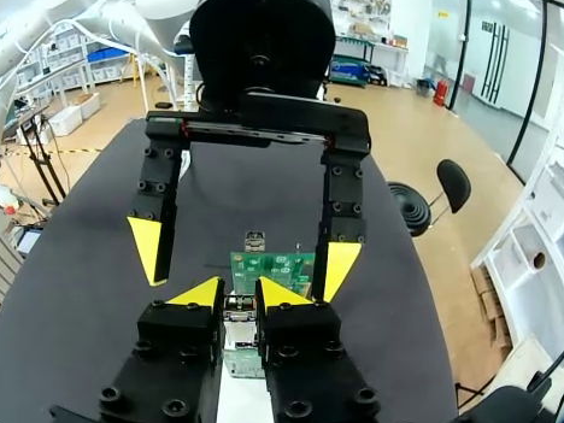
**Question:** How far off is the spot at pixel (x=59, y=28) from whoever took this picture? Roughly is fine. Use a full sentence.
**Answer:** The depth of the spot at pixel (x=59, y=28) is 220 centimetres.

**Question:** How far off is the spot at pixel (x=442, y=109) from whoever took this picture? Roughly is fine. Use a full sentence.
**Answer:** The depth of the spot at pixel (x=442, y=109) is 320 centimetres.

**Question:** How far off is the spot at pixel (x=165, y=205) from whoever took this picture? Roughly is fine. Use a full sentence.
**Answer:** The depth of the spot at pixel (x=165, y=205) is 13 centimetres.

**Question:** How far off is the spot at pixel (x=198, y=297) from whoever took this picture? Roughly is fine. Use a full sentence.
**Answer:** The depth of the spot at pixel (x=198, y=297) is 9 centimetres.

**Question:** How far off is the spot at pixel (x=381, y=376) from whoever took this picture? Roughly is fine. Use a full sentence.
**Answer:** The depth of the spot at pixel (x=381, y=376) is 24 centimetres.

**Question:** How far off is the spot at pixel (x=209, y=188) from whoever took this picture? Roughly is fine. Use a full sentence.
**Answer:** The depth of the spot at pixel (x=209, y=188) is 46 centimetres.

